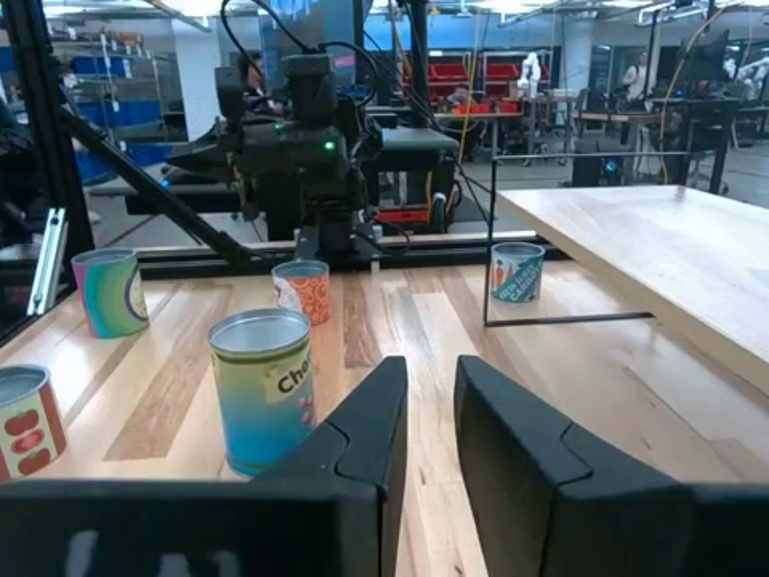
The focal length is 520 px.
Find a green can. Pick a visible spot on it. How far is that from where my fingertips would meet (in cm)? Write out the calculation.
Where the fingertips would meet: pixel (439, 382), depth ~ 10.9 cm
Green can: pixel (260, 343), depth ~ 33.0 cm
Ahead = object depth - fingertip depth = 33.0 - 10.9 = 22.1 cm
Right of the fingertips ~ -9.2 cm
Down from the fingertips ~ 1.3 cm
Distance = sqrt(ahead**2 + right**2 + down**2) = sqrt(22.1**2 + (-9.2)**2 + 1.3**2) = 24.0 cm
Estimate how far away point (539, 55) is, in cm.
409.2
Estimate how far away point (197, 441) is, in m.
0.39
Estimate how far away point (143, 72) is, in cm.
408.1
